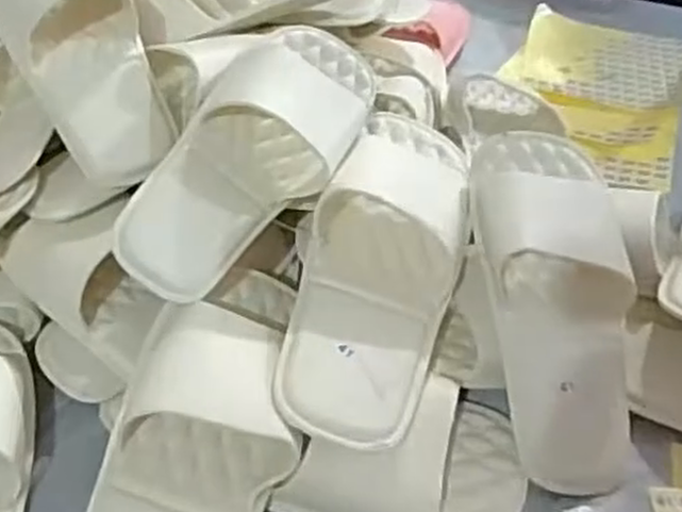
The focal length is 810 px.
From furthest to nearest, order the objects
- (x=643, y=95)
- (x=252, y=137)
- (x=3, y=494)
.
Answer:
(x=643, y=95) → (x=252, y=137) → (x=3, y=494)

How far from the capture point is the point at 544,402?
54.5 centimetres

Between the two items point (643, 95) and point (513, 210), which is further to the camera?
point (643, 95)

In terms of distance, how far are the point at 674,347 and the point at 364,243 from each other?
9.10 inches

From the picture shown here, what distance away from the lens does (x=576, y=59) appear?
0.877 metres

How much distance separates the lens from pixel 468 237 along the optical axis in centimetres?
58.5

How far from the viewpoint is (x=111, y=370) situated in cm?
52.8

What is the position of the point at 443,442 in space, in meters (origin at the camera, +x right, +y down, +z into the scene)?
(0.059, 0.110, 0.514)

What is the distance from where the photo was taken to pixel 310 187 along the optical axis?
57.4cm

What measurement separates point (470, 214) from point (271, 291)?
151 mm

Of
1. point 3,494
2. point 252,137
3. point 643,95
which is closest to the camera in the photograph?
point 3,494

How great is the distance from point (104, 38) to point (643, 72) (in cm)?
57.1

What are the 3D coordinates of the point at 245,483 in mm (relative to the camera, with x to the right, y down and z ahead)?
(-60, 136, 506)

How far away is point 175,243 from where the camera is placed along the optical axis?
1.709 feet

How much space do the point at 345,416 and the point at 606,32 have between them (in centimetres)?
61.0

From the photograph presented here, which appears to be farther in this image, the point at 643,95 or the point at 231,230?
the point at 643,95

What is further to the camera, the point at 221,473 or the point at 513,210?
the point at 513,210

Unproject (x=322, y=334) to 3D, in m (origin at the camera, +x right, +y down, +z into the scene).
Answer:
(-0.013, 0.048, 0.519)

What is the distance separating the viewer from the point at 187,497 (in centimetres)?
49.5

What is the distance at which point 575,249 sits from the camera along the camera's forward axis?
571 mm

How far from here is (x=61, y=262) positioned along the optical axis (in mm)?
526

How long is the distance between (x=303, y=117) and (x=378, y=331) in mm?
153
